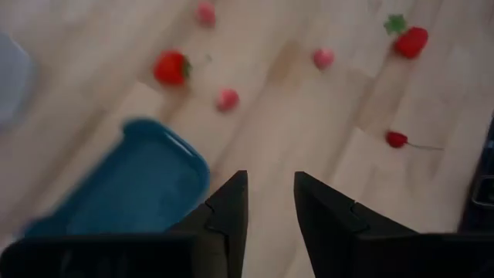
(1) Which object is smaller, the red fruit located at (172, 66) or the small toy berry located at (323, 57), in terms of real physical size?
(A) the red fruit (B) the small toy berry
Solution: (B) the small toy berry
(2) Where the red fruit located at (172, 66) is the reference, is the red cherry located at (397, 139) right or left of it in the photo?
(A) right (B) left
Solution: (A) right
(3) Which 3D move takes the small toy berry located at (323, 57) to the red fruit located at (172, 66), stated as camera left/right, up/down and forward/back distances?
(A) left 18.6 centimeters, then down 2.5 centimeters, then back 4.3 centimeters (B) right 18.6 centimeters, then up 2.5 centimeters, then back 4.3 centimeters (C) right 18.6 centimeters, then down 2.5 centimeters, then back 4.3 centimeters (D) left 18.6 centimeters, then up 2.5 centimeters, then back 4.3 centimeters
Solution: (A) left 18.6 centimeters, then down 2.5 centimeters, then back 4.3 centimeters
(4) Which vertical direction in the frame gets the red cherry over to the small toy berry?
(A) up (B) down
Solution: (A) up
